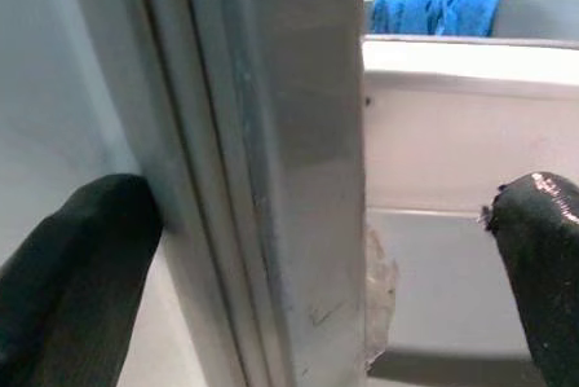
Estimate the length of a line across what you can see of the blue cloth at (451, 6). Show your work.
True size ~ 12.5 cm
Edge pixels: (374, 4), (496, 8)
Size in the image = sqrt((496 - 374)**2 + (8 - 4)**2) = 122 px
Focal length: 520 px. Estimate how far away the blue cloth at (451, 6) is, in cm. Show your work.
Distance = focal length * true size / size in the image = 520 * 12.5 / 122 = 53.3 cm
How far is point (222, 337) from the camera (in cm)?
11.5
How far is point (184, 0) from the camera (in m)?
0.067
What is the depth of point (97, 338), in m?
0.073
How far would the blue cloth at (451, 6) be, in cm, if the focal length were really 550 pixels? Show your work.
Distance = focal length * true size / size in the image = 550 * 12.5 / 122 = 56.4 cm
